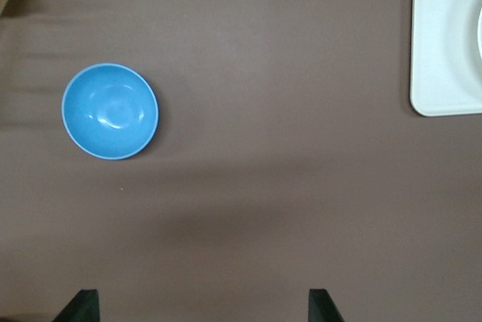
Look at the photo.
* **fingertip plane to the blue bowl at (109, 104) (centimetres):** 38
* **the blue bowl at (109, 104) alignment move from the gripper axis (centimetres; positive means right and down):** (-17, -12)
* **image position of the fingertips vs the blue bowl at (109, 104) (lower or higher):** lower
